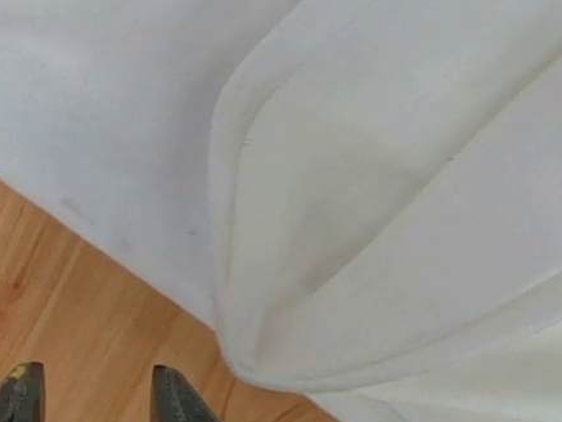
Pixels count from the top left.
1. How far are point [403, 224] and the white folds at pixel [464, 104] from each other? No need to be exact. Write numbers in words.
two centimetres
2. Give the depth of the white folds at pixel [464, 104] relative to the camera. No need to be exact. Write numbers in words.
sixteen centimetres
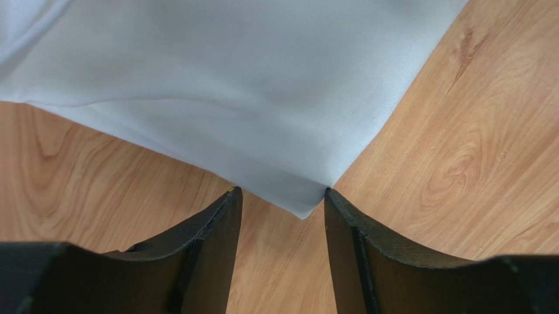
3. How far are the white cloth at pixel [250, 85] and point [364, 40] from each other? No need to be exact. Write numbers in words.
five centimetres
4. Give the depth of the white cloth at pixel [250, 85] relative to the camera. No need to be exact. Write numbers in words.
thirteen centimetres
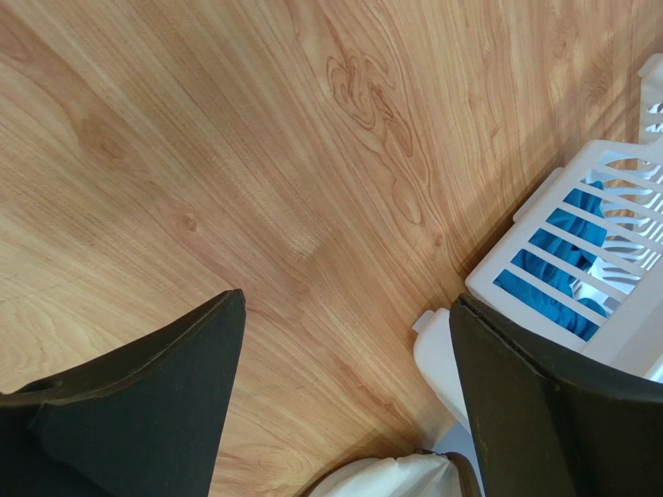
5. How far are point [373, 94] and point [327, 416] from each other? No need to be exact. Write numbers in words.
twenty-four centimetres
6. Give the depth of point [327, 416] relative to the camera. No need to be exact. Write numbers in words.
thirty-four centimetres
